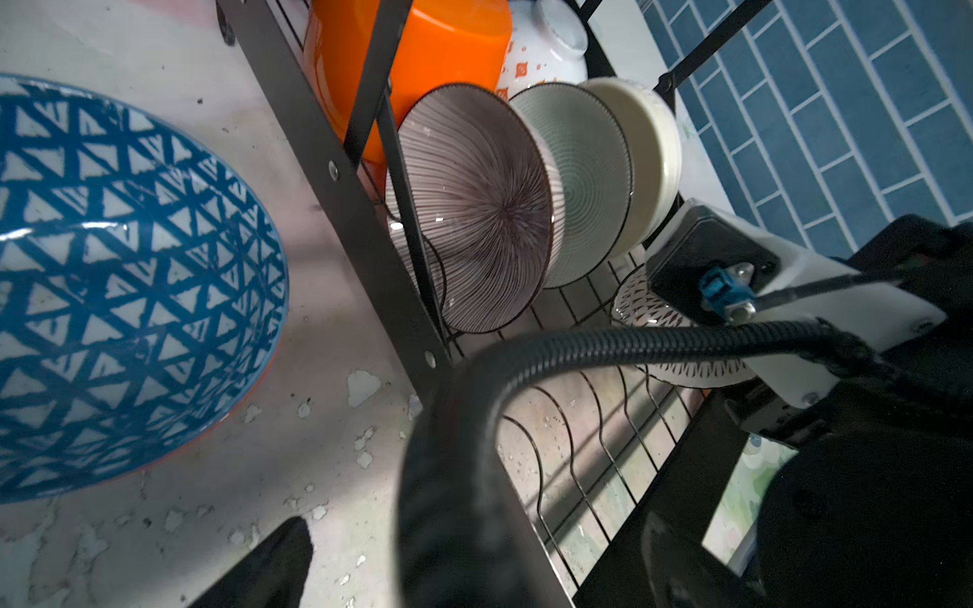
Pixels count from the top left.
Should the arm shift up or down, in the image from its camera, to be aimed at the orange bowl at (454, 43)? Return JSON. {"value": "up"}
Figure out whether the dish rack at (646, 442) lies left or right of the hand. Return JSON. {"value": "right"}
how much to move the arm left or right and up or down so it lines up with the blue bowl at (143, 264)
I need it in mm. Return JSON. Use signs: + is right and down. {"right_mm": -139, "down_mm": -47}
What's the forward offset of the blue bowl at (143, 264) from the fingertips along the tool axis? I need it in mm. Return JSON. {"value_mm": 83}
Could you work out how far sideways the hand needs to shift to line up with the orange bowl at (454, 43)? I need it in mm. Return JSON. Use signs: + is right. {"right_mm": -7}
